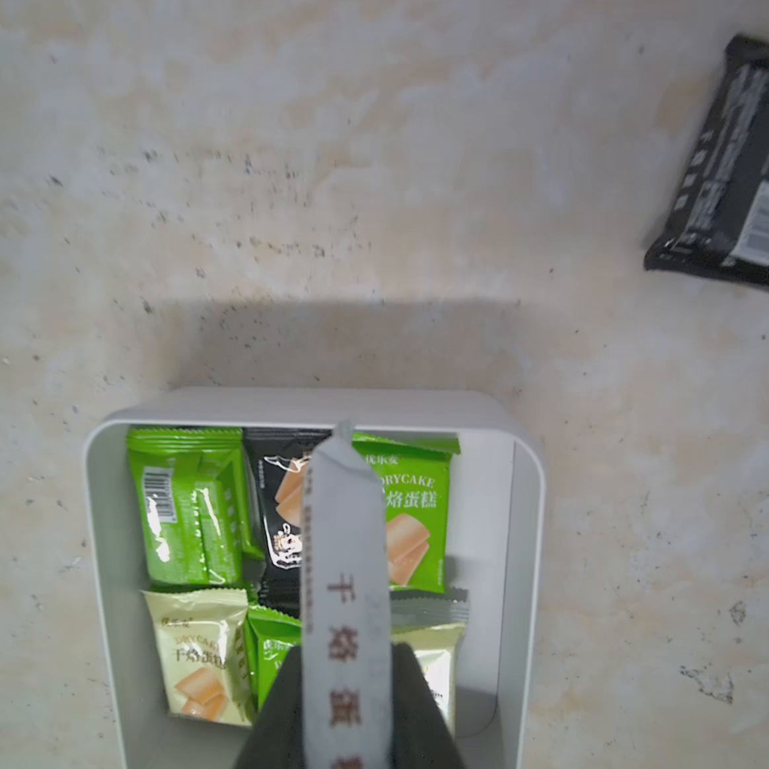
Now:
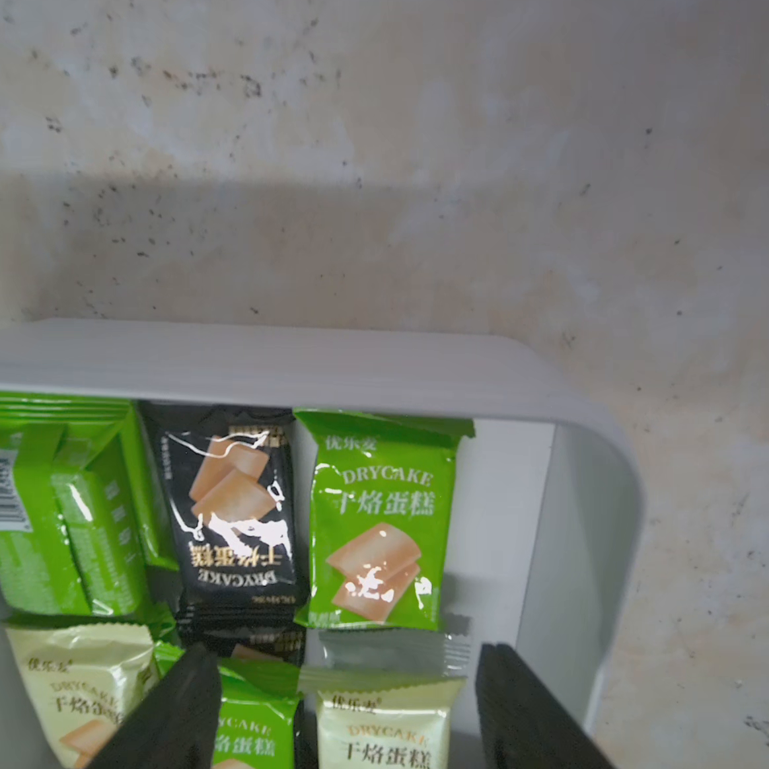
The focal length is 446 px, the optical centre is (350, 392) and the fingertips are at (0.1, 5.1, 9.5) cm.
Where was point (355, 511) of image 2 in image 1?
[384, 505]
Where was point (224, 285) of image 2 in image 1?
[298, 363]
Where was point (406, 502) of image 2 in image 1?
[418, 499]
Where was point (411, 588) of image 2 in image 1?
[424, 560]
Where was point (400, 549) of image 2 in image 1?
[415, 532]
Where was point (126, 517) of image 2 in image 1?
[234, 514]
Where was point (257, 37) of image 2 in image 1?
[323, 226]
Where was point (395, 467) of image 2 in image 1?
[410, 474]
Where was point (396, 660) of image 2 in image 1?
[415, 621]
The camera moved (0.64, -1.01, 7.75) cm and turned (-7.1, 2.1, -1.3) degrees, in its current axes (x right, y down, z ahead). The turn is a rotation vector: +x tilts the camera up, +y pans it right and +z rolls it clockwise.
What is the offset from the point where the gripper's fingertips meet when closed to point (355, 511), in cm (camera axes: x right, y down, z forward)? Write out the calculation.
Match in image 1: (384, 505)
Lens distortion: small
Corrected for the turn = (384, 505) rotated by (7.1, -2.1, 1.3) degrees = (365, 448)
Shift in y = 448 − 511 = -63 px
Pixels from centre = 448 − 392 = 56 px
Depth = (focal length × move down − pixels from centre × move ahead) / shift = (446 × (-1.01) − 56 × 7.75) / (-63) = (-450.46 − 434) / (-63) = -884.46 / (-63) = 14.0 cm
Right of the camera ≈ 0.1 cm
Down from the camera ≈ 3.5 cm
Offset = (right, down, depth) − fingertips = (0.1, 3.5, 14.0) − (0.1, 5.1, 9.5) = (0.0, -1.6, 4.5) cm
Between the fingers? no
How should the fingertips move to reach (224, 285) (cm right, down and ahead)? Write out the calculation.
Match in image 1: (298, 363)
Lens distortion: small
Corrected for the turn = (298, 363) rotated by (7.1, -2.1, 1.3) degrees = (282, 305)
Shift in x = 282 − 224 = 58 px
Pixels from centre = 282 − 350 = -68 px
Depth = (focal length × move right − pixels from centre × move ahead) / shift = (446 × 0.64 − (-68) × 7.75) / 58 = (285.44 − (-527)) / 58 = 812.44 / 58 = 14.0 cm
Right of the camera ≈ -4.0 cm
Down from the camera ≈ -3.2 cm
Offset = (right, down, depth) − fingertips = (-4.0, -3.2, 14.0) − (0.1, 5.1, 9.5) = (-4.1, -8.3, 4.5) cm
Between the fingers? no
